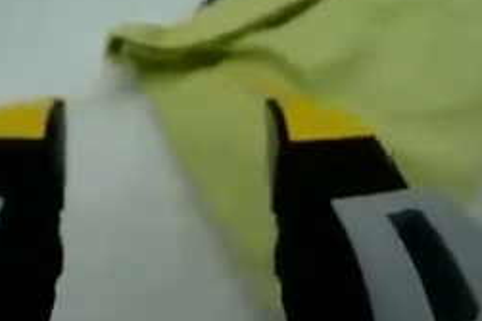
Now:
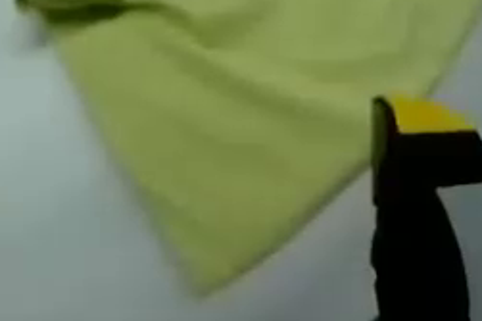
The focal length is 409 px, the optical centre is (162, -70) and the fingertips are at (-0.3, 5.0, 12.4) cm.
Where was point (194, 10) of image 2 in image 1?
[299, 57]
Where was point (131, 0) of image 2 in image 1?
[235, 48]
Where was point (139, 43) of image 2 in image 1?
[242, 92]
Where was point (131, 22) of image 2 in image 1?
[233, 70]
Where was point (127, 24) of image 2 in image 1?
[229, 72]
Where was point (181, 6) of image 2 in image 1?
[286, 53]
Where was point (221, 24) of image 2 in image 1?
[324, 71]
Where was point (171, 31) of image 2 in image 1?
[275, 79]
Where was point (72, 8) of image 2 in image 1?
[168, 58]
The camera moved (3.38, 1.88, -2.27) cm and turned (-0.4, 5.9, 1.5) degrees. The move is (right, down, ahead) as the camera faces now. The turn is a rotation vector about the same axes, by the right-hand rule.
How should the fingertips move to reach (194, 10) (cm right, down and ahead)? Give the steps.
Match in image 1: (299, 57)
Lens distortion: too large to triangulate
Depth by eye ≈ 22.4 cm
Right of the camera = (x − centre x) × depth / focal length = (194 − 162) × 22.4 / 409 = 1.8 cm
Down from the camera = (y − centre y) × depth / focal length = (10 − (-70)) × 22.4 / 409 = 4.4 cm
Offset = (right, down, depth) − fingertips = (1.8, 4.4, 22.4) − (-0.3, 5.0, 12.4) = (2.1, -0.6, 10.0) cm
If I closed now, would that point be between the fingertips? no
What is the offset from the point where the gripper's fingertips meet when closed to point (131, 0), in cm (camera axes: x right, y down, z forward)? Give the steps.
Match in image 1: (235, 48)
Lens distortion: small
Without the rotation = (235, 48) rotated by (0.4, -5.9, -1.5) degrees = (195, 42)
Parallax in x = 195 − 131 = 64 px
Pixels from centre = 195 − 162 = 33 px
Depth = (focal length × move right − pixels from centre × move ahead) / parallax = (409 × 3.38 − 33 × (-2.27)) / 64 = (1382.42 − (-74.91)) / 64 = 1457.33 / 64 = 22.8 cm
Right of the camera = (x − centre x) × depth / focal length = (131 − 162) × 22.8 / 409 = -1.7 cm
Down from the camera = (y − centre y) × depth / focal length = (0 − (-70)) × 22.8 / 409 = 3.9 cm
Offset = (right, down, depth) − fingertips = (-1.7, 3.9, 22.8) − (-0.3, 5.0, 12.4) = (-1.4, -1.1, 10.4) cm
If I closed now, would that point be between the fingertips? no
